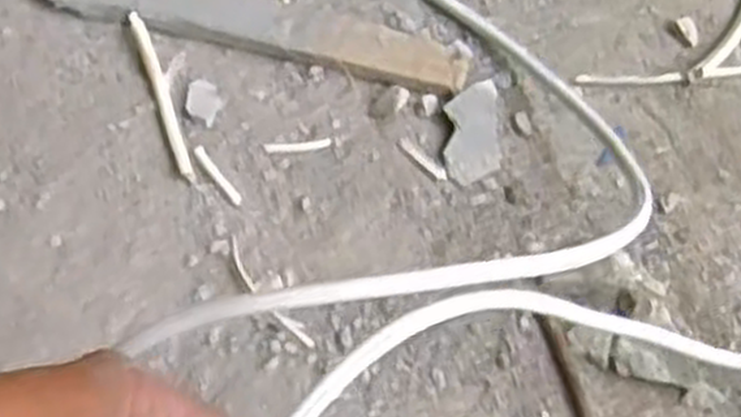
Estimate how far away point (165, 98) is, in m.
0.61
